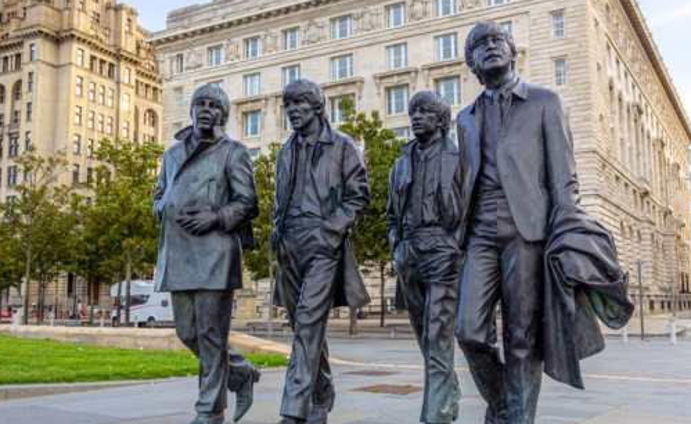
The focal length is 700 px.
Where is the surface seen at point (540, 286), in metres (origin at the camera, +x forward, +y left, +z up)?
(4.12, -1.15, -0.44)

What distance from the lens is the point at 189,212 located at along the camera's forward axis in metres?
5.41

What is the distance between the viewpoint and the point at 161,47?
59033 mm

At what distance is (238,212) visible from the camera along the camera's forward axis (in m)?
5.45

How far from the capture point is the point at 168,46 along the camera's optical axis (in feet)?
192

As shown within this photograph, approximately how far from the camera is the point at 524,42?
4269 centimetres

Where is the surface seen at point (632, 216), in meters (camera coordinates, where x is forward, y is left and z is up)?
(51.28, -21.18, -0.36)

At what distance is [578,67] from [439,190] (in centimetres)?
3886

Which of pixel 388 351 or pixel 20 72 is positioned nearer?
pixel 388 351

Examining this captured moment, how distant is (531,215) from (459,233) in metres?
0.53

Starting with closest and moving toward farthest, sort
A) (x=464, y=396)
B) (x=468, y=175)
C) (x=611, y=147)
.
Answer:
1. (x=468, y=175)
2. (x=464, y=396)
3. (x=611, y=147)

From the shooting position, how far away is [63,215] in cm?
3836

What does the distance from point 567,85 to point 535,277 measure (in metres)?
39.9

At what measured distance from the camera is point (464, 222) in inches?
173

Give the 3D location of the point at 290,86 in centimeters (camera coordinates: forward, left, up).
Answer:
(555, 43, 98)

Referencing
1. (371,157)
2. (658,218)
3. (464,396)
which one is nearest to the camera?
(464,396)

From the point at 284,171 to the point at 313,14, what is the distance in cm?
4829

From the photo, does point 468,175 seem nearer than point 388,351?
Yes

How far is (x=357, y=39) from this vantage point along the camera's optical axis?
4968cm

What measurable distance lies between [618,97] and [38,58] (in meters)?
58.6

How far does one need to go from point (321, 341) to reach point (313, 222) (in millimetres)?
874

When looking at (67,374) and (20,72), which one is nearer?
(67,374)

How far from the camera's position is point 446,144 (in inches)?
211
